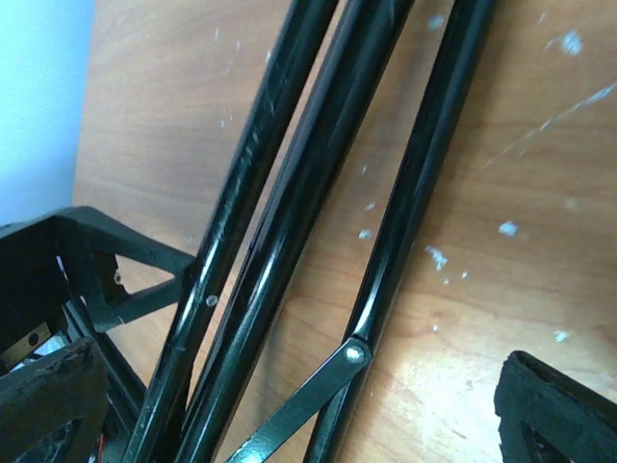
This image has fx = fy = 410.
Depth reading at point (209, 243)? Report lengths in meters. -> About 0.136 metres
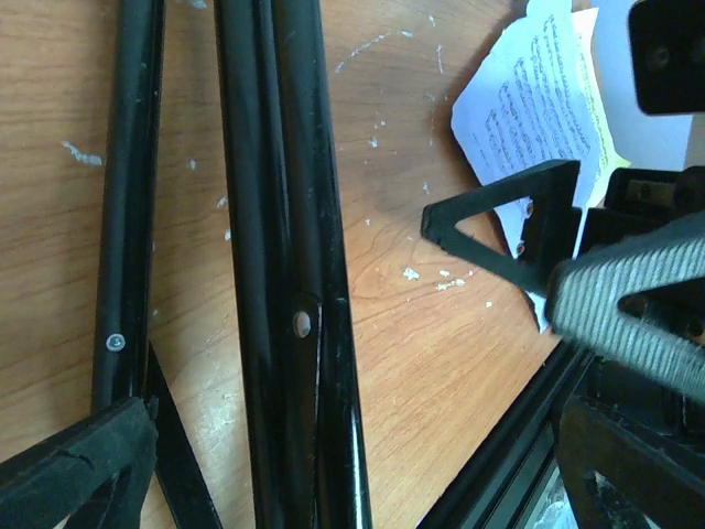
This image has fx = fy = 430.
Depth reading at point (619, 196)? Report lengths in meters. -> About 0.190 metres
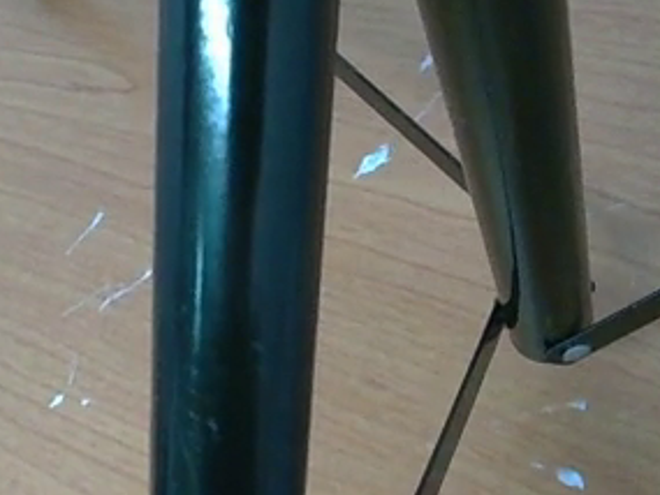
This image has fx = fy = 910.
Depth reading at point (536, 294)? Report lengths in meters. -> About 0.185 metres
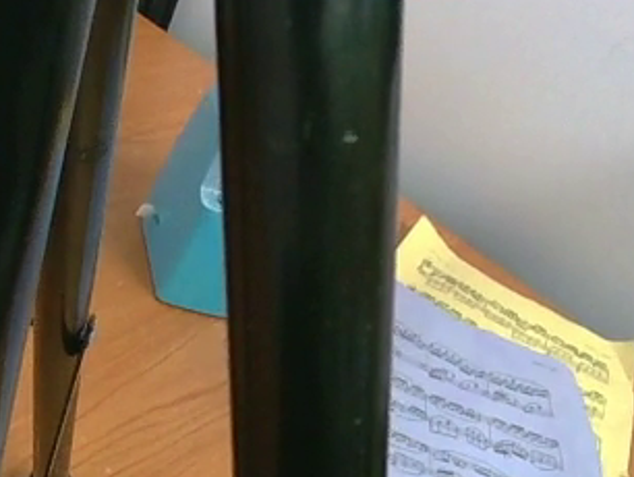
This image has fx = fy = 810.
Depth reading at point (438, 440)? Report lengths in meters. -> About 0.464 metres
